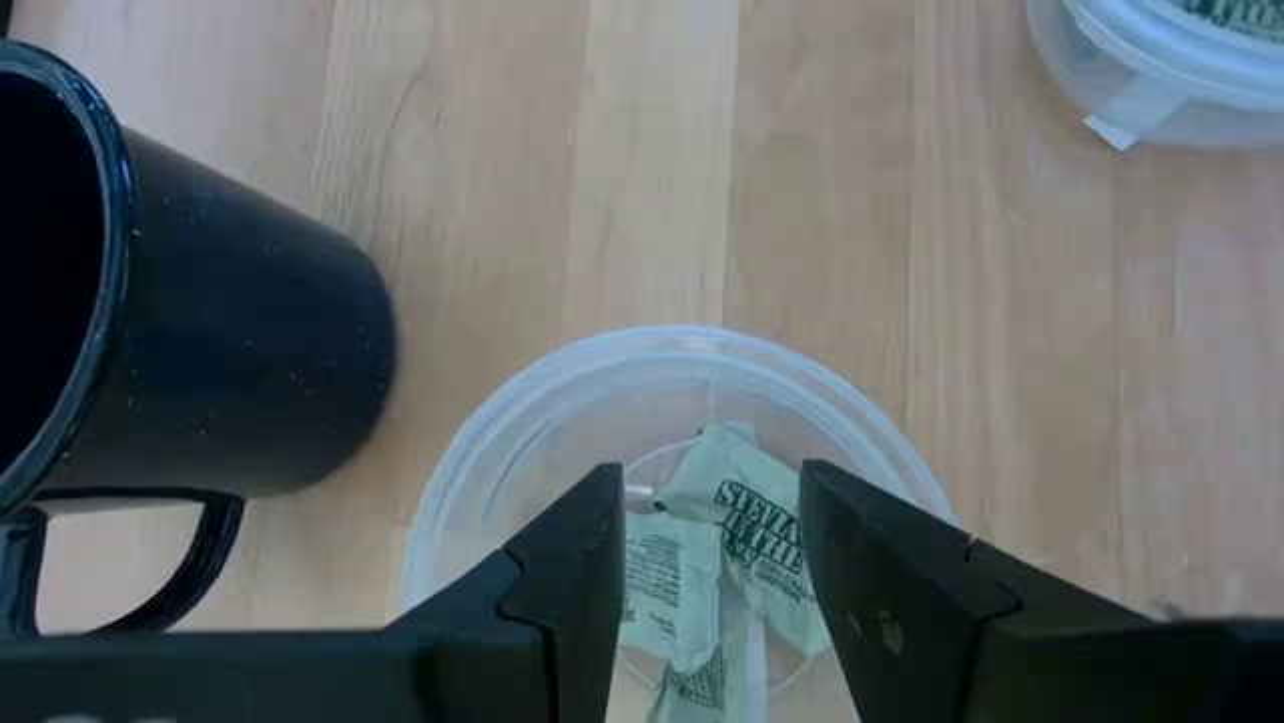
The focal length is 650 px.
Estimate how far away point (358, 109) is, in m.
0.219
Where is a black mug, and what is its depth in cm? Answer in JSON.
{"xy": [197, 352], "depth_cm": 13.3}
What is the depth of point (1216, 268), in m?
0.149
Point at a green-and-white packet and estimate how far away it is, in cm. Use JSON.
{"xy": [671, 545], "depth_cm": 15.4}
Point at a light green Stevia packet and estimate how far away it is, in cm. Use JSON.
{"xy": [733, 489], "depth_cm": 16.0}
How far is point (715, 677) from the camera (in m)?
0.147
